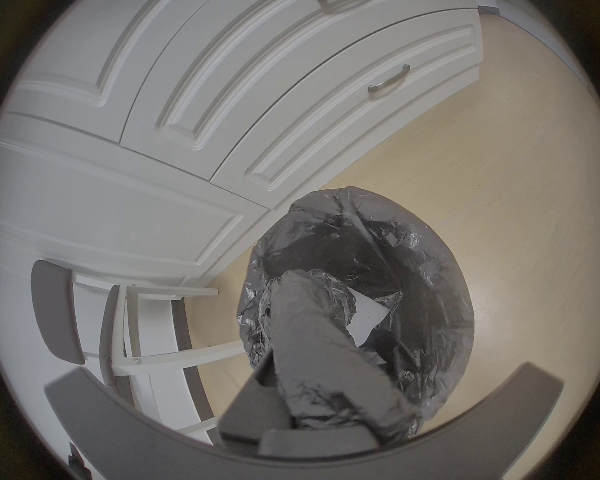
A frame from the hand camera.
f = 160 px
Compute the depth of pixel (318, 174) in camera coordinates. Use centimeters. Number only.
39.5
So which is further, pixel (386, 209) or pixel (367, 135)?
pixel (367, 135)
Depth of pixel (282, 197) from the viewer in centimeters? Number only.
40.9
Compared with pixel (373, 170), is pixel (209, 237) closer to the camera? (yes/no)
No.
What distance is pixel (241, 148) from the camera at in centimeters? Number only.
26.0
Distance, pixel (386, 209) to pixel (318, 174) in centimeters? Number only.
31.0
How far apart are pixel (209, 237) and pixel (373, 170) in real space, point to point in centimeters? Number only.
48.7
